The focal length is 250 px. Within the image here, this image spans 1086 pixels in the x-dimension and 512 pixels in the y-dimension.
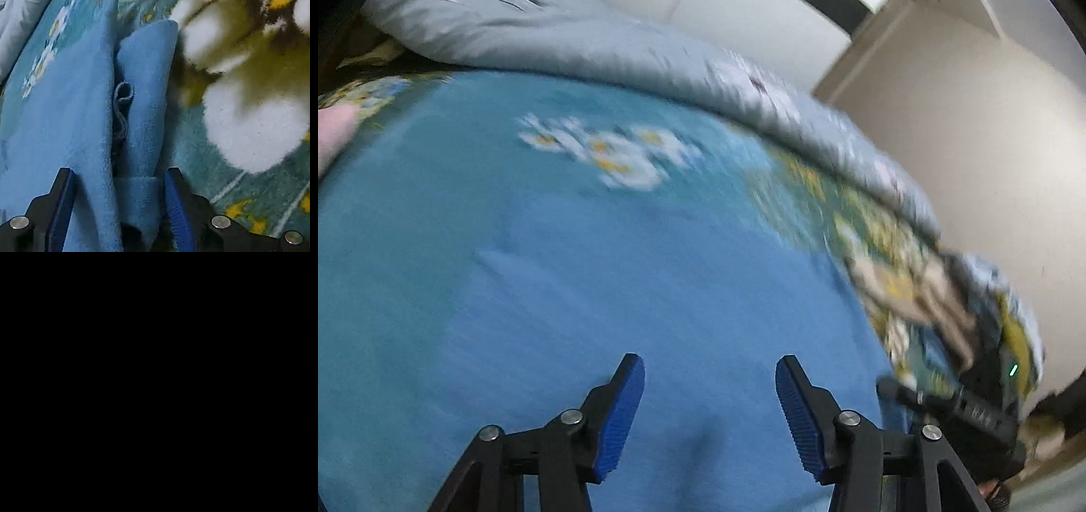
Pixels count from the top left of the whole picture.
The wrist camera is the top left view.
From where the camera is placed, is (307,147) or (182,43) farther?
(182,43)

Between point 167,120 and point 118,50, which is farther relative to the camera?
point 118,50

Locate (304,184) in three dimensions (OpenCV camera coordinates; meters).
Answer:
(0.055, 0.021, 0.079)

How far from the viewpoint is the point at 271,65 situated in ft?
0.324

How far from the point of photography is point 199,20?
5.42 inches

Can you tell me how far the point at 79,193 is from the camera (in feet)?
0.416

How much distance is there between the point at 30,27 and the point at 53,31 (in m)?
0.200

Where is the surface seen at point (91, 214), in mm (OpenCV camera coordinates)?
(-30, 45, 118)

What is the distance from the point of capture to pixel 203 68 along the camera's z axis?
12.7 cm

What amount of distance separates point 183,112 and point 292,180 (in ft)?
0.219

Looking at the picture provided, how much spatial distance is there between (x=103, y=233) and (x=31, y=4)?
569mm

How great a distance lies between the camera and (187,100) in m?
0.131

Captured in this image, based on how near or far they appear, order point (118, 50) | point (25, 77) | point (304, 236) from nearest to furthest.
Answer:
point (304, 236)
point (118, 50)
point (25, 77)

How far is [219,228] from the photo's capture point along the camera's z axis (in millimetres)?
79

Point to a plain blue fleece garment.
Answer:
[77,115]

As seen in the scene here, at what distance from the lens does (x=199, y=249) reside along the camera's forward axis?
0.074 m

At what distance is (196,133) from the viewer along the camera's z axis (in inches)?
4.82

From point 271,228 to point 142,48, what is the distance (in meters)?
0.118
